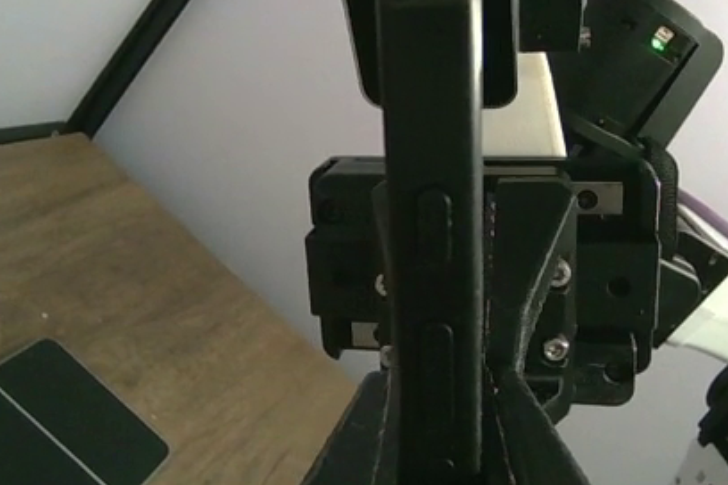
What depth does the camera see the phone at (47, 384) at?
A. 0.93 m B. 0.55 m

B

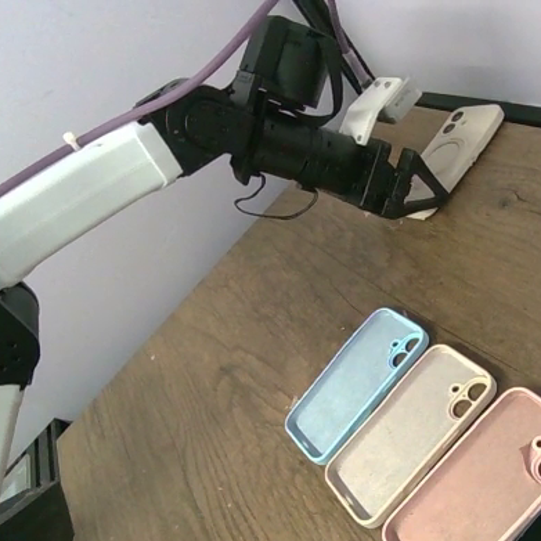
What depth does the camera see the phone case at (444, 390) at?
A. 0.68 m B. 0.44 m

B

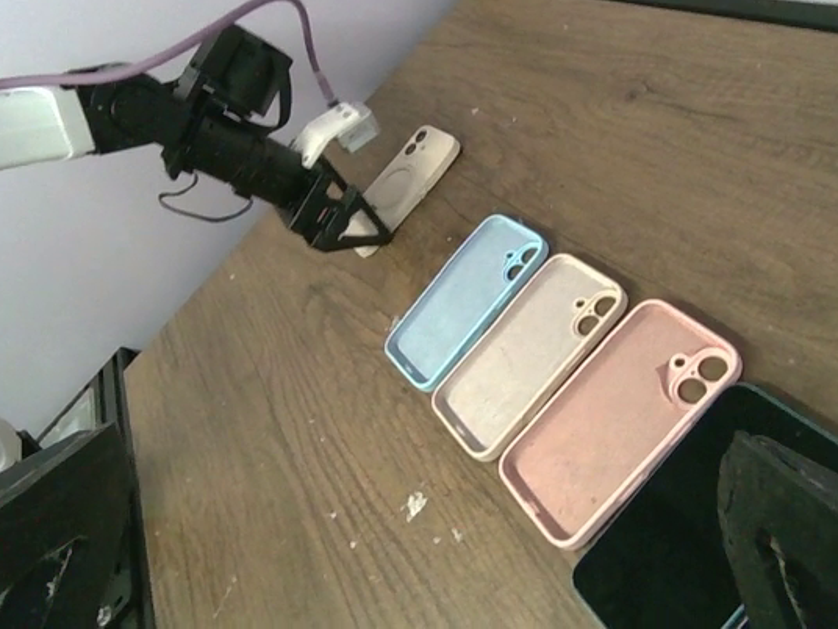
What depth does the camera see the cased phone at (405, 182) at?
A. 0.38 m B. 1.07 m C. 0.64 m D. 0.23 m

C

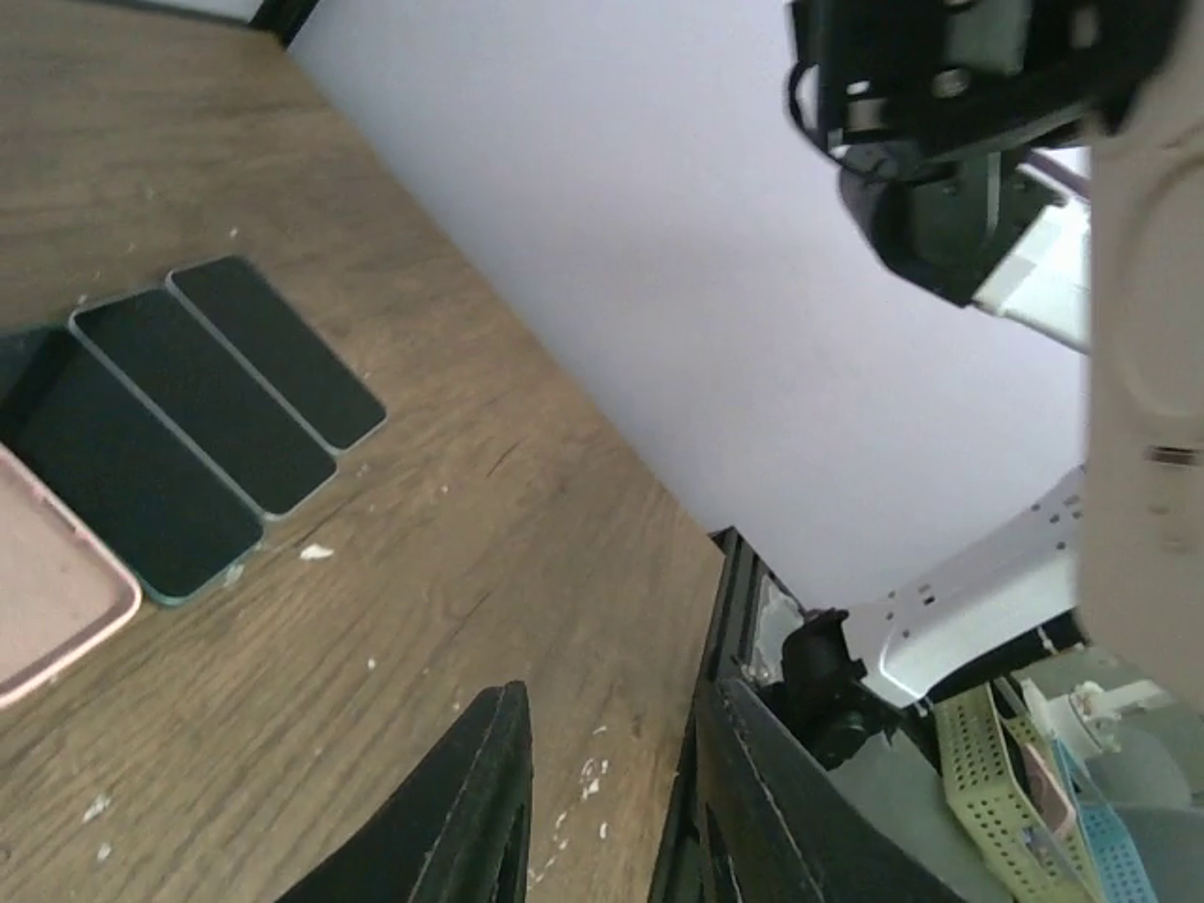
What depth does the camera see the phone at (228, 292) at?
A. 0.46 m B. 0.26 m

A

